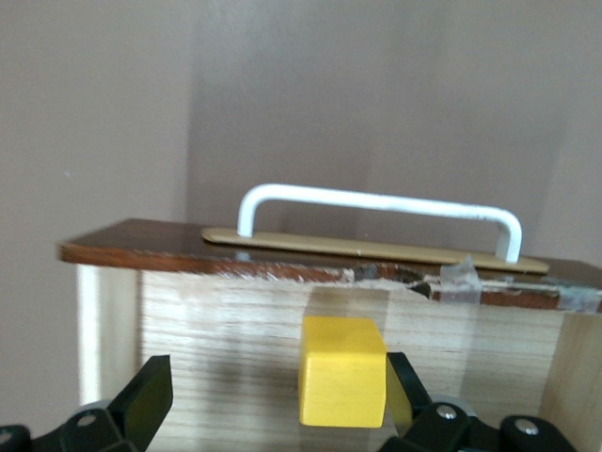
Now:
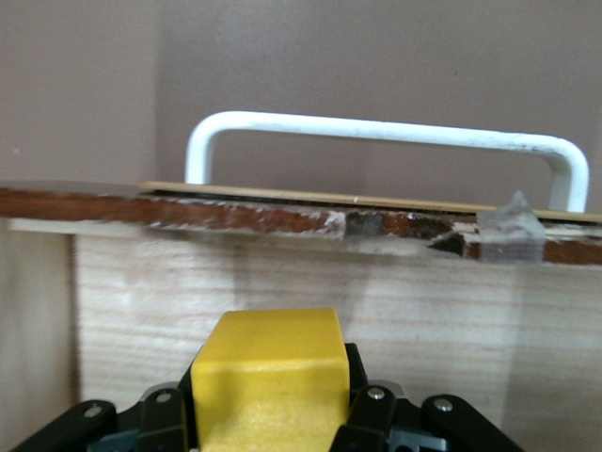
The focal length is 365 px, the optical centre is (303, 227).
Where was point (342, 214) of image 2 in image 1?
[352, 270]
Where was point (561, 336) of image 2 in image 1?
[503, 343]
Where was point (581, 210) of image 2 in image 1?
[515, 260]
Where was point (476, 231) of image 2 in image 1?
[438, 282]
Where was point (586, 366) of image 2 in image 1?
[520, 364]
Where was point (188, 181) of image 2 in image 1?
[240, 233]
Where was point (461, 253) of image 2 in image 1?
[428, 296]
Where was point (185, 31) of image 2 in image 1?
[216, 79]
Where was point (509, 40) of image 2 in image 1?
[484, 97]
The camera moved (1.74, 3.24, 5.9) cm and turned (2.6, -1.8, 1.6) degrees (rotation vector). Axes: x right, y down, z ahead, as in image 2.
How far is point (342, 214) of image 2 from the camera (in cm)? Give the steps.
Match in image 1: (352, 270)
Lens distortion: small
Without the rotation = (352, 270) rotated by (-2.6, 1.8, -1.6) degrees = (366, 286)
Disparity in y = 286 - 214 = 72 px
Pixels from centre = 286 - 227 = 59 px
Depth = (focal length × move down - pixels from centre × move ahead) / disparity = (365 × 3.24 - 59 × 5.9) / 72 = (1182.6 - 348.1) / 72 = 834.5 / 72 = 11.6 cm
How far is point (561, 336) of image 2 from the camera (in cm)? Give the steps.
Match in image 1: (503, 343)
Lens distortion: small
Without the rotation = (503, 343) rotated by (-2.6, 1.8, -1.6) degrees = (525, 358)
Disparity in x = 525 - 561 = -36 px
Pixels from centre = 525 - 303 = 222 px
Depth = (focal length × move right - pixels from centre × move ahead) / disparity = (365 × 1.74 - 222 × 5.9) / (-36) = (635.1 - 1309.8) / (-36) = -674.7 / (-36) = 18.7 cm
